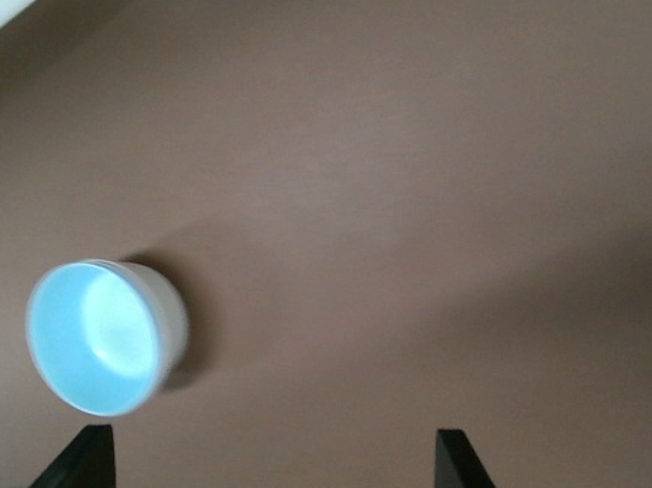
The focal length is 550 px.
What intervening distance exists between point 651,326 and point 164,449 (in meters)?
0.391

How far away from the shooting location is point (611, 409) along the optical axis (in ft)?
1.159

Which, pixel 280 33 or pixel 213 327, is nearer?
pixel 280 33

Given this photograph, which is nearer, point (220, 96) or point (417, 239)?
point (417, 239)

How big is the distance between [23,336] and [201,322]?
20.0cm

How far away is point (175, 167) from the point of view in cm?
43.1

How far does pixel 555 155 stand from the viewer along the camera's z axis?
0.342 metres

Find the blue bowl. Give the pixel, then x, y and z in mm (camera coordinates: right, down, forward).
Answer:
(98, 339), at (-200, 84, 475)

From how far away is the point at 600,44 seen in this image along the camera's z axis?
32.5 cm

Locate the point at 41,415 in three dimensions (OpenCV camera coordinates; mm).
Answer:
(-275, 166, 520)

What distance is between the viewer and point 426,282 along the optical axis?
380 millimetres

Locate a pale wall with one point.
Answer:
(168, 323)

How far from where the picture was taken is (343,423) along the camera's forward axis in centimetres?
41.6

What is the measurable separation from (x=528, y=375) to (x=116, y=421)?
0.355 metres

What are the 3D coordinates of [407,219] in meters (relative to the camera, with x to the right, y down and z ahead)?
(0.056, -0.017, 0.378)

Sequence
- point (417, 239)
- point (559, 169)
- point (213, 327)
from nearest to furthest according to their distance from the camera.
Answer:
point (559, 169) < point (417, 239) < point (213, 327)

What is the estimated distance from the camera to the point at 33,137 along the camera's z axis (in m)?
0.474

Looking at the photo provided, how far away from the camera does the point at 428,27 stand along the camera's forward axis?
355mm

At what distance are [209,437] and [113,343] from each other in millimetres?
117
